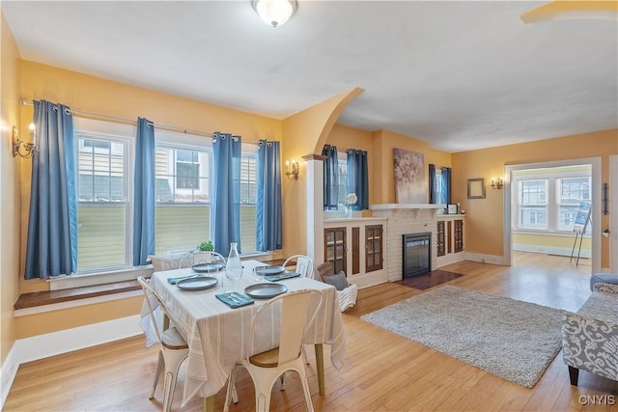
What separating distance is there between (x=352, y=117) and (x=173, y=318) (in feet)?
12.2

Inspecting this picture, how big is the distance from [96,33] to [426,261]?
588 cm

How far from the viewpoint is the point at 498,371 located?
7.53 feet

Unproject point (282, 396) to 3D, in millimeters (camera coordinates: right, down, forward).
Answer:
(-191, 1365, 2047)

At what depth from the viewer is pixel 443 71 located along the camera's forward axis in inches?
116

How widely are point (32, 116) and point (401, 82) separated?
12.2 feet

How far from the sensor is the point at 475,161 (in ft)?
22.6

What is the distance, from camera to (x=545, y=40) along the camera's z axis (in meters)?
2.38

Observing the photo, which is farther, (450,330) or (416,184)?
(416,184)

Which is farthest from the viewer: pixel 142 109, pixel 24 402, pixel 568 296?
pixel 568 296

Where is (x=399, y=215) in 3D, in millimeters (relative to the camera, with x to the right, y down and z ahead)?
(1649, 176, 5211)

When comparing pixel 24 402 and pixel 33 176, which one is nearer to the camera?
pixel 24 402

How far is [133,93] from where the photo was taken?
10.6 feet

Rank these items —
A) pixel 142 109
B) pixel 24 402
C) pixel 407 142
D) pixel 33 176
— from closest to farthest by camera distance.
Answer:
pixel 24 402 < pixel 33 176 < pixel 142 109 < pixel 407 142

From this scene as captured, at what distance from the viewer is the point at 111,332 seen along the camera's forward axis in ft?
9.36

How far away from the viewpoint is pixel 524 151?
241 inches

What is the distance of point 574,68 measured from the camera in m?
2.88

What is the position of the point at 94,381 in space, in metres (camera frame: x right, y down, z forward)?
(-1.66, 1.36, 2.20)

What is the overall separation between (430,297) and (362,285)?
3.43 ft

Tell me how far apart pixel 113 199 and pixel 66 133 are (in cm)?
77

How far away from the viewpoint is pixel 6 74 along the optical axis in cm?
214

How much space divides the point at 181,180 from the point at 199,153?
0.43 meters

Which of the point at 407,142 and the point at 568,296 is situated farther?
the point at 407,142
